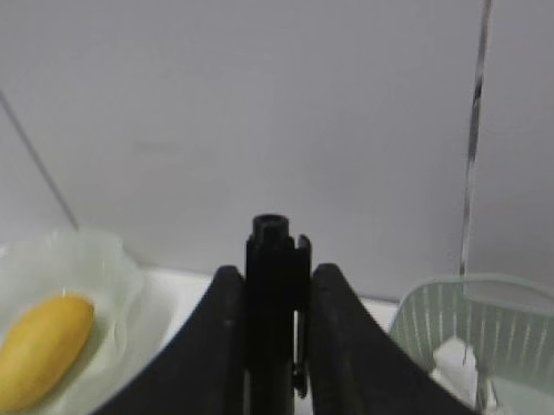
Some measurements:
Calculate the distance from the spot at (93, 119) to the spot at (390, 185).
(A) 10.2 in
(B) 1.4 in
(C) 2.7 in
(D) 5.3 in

A

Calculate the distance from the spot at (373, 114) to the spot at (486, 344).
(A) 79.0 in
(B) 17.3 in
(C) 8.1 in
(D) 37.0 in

C

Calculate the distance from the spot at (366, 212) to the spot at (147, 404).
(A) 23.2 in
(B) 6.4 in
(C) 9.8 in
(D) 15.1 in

D

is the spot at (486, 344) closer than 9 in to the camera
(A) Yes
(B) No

B

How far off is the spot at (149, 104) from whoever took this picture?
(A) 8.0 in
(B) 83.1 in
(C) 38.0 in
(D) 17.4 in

D

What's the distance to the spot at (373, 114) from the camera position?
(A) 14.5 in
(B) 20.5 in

A

